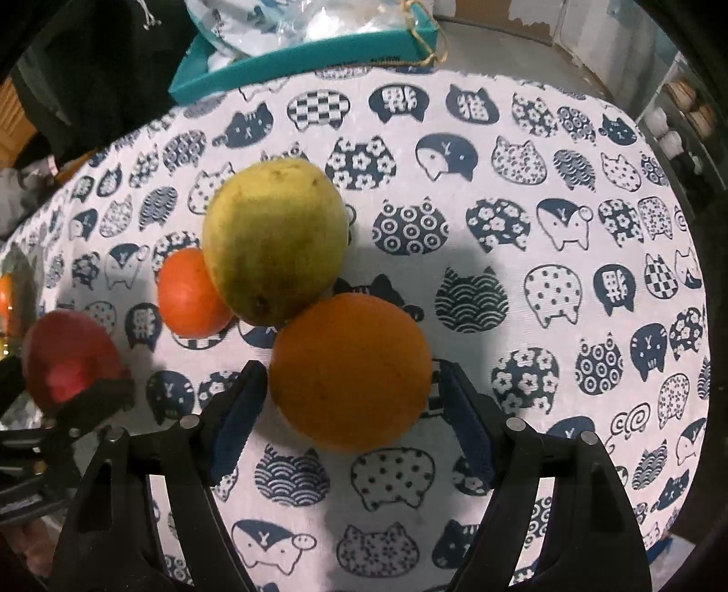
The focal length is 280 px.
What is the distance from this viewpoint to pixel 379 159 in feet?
0.499

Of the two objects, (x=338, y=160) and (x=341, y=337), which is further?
(x=338, y=160)

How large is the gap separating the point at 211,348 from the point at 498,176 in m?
0.197

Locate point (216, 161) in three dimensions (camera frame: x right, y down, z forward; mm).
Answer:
(-93, -92, 162)

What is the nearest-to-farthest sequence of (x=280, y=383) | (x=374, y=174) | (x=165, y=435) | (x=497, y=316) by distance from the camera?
(x=165, y=435) < (x=280, y=383) < (x=497, y=316) < (x=374, y=174)

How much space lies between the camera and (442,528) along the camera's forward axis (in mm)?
100

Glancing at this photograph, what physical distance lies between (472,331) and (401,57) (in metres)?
0.330

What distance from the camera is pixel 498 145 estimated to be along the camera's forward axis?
145mm

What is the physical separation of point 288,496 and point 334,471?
30 mm

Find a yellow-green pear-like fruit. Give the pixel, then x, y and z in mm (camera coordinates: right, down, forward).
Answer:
(272, 241), at (-25, -17, 86)

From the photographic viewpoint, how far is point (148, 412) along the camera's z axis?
0.434ft

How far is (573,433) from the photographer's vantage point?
103 mm

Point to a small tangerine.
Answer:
(191,295)

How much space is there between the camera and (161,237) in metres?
0.158

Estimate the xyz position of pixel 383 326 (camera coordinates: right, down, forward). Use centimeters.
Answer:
(1.0, 1.0, 9.0)

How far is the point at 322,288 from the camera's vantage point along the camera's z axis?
4.08 inches

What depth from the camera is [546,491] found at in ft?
0.319

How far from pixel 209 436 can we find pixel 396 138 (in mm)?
174

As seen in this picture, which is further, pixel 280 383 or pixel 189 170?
pixel 189 170
